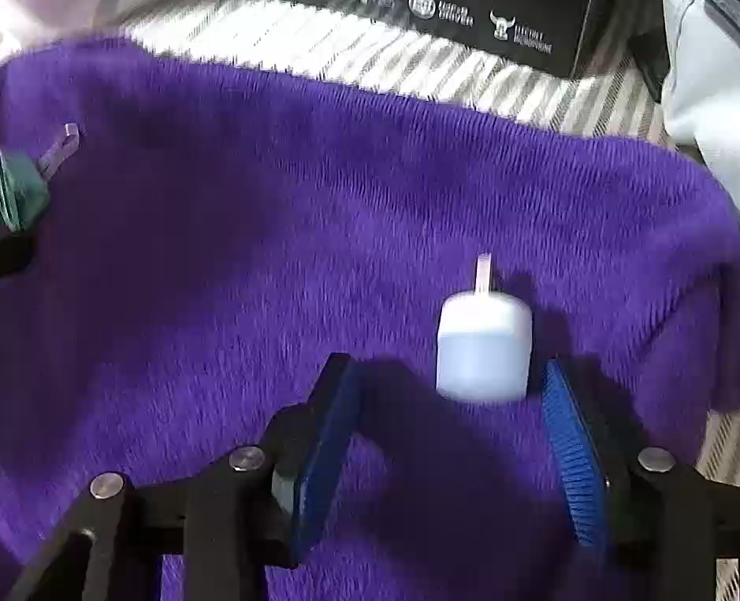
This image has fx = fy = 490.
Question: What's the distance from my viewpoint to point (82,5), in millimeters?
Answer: 210

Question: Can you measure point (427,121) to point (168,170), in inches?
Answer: 4.1

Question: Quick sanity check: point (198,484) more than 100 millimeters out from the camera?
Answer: no

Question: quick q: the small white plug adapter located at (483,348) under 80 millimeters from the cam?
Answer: no

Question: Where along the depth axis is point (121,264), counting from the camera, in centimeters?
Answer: 15.9

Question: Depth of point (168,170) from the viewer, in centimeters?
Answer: 16.8

